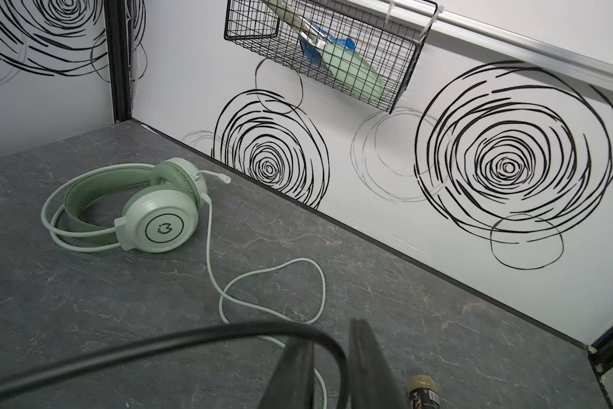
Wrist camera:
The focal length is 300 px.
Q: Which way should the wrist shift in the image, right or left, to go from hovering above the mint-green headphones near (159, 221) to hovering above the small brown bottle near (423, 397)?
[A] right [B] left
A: [A]
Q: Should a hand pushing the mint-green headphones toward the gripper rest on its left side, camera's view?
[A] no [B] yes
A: [B]
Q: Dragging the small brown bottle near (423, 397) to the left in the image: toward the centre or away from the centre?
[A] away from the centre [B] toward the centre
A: [B]
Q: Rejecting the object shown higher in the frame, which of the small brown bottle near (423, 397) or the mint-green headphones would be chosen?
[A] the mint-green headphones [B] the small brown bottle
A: [B]
